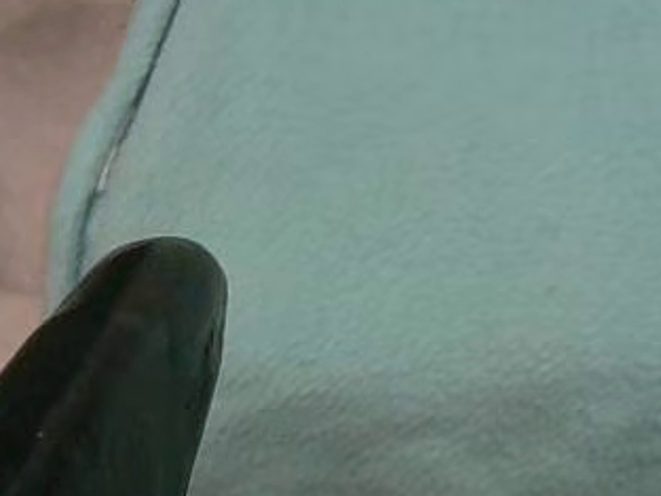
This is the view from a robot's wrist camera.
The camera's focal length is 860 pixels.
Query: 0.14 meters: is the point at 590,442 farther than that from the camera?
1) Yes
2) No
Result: 1)
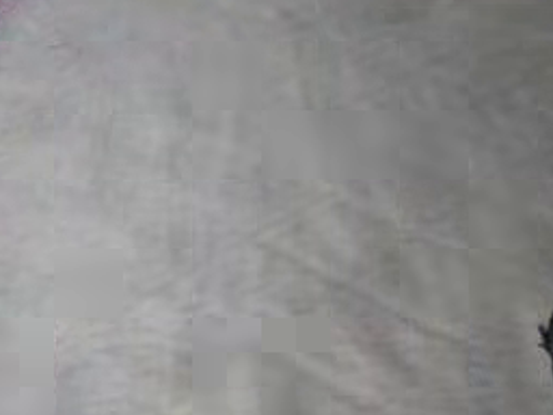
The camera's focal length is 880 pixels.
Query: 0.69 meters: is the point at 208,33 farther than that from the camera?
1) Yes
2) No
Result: 1)
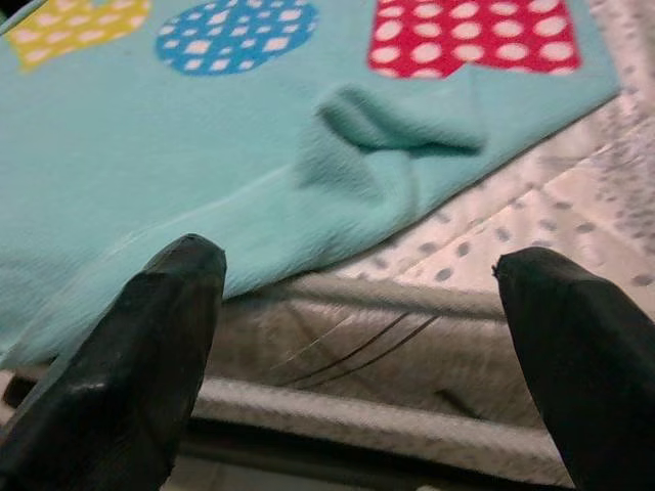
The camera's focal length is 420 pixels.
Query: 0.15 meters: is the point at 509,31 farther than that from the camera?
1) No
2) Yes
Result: 2)
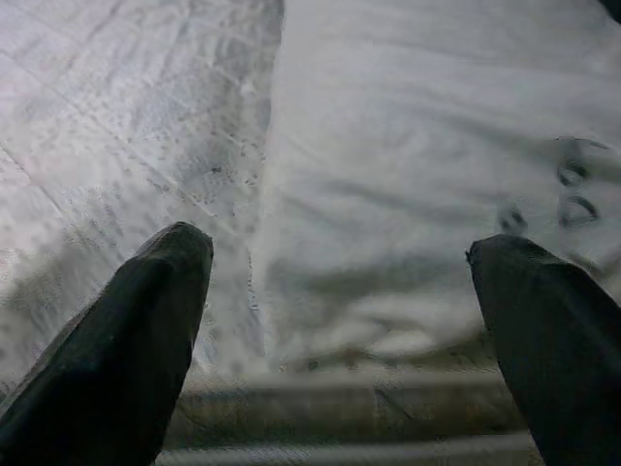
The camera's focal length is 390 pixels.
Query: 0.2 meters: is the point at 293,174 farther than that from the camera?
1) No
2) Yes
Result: 2)
